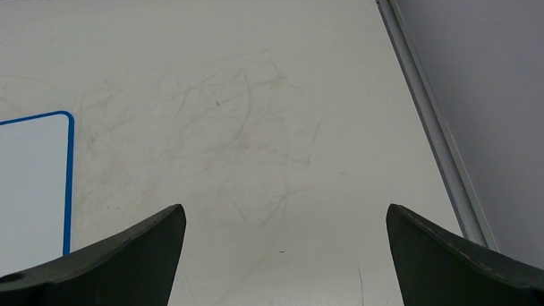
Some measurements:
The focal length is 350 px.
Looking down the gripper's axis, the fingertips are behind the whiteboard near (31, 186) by 187 mm.
